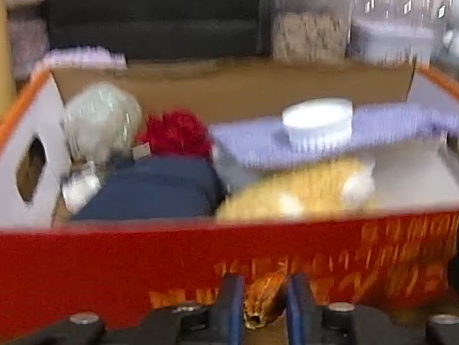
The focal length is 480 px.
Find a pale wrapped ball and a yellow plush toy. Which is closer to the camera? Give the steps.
Pale wrapped ball: pixel (101, 112), depth ~ 33.5 cm
Yellow plush toy: pixel (303, 193), depth ~ 24.4 cm
Comparison: 24.4 < 33.5
Answer: yellow plush toy
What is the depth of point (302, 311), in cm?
11.0
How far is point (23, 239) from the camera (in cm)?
17.3
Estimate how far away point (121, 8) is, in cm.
53.1
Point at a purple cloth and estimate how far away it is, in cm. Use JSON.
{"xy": [399, 125], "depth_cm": 28.0}
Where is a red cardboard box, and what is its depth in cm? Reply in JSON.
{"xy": [108, 275], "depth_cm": 18.9}
